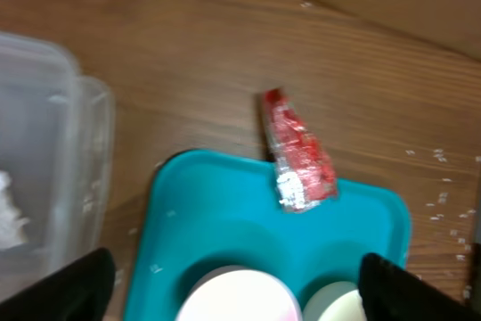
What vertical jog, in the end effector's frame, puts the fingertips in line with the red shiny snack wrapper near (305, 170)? Down by 69 millimetres
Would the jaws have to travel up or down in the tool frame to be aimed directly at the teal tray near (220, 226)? Down
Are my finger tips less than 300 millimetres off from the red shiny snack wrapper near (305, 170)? Yes
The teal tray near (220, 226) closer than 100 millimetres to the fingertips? No
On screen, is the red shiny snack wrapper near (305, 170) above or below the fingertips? Above
